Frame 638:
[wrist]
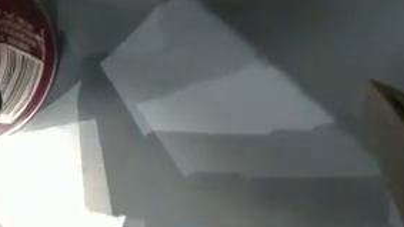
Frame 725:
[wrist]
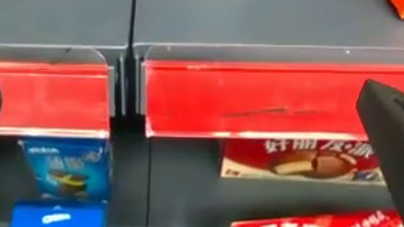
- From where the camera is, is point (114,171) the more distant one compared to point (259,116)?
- Yep.
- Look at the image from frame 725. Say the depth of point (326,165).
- Around 25 inches.
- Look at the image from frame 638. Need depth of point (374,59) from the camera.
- The camera is 8 inches from point (374,59).
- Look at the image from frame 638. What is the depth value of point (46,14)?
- 7 inches from the camera.
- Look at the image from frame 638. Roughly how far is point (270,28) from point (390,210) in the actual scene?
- Somewhere around 3 inches.
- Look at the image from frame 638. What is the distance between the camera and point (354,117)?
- It's 8 inches away.
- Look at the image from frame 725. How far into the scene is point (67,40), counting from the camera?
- The depth is 9 inches.
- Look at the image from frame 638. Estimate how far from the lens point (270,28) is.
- Somewhere near 8 inches.
